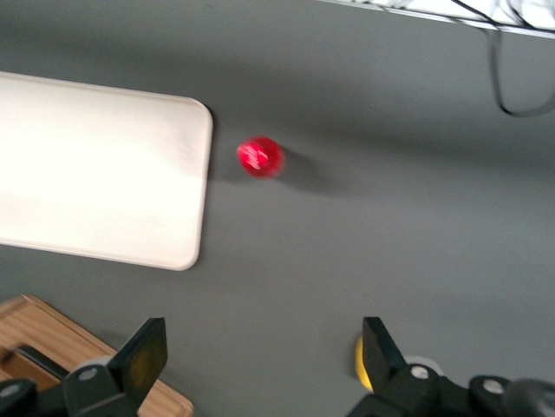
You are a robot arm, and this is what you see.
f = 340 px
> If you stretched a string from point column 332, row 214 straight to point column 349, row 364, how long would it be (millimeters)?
258mm.
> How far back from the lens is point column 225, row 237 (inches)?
21.2in.
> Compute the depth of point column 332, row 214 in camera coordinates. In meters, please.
0.531m.
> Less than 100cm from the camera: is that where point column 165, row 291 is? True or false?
True.
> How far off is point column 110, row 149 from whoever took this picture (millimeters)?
523mm.
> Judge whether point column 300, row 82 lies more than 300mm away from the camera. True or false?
True.
